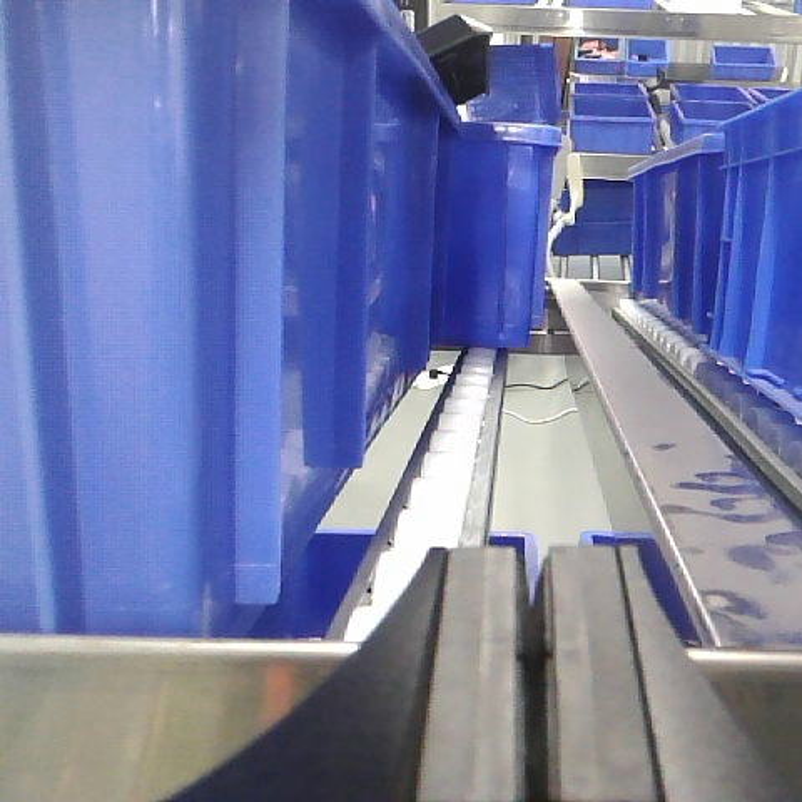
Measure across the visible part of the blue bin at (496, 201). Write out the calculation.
Actual size ≈ 17.2 cm
Endpoints: (488, 346), (501, 124)
Size in the image = √((501 - 488)² + (346 - 124)²) = 222 px
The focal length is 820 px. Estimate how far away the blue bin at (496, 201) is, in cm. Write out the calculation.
Distance = focal length × actual size / size in the image = 820 × 17.2 / 222 = 63.5 cm
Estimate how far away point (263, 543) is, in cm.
21.6
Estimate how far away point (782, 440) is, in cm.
40.8
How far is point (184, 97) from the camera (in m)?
0.168
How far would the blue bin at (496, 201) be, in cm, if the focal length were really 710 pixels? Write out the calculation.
Distance = focal length × actual size / size in the image = 710 × 17.2 / 222 = 55.0 cm
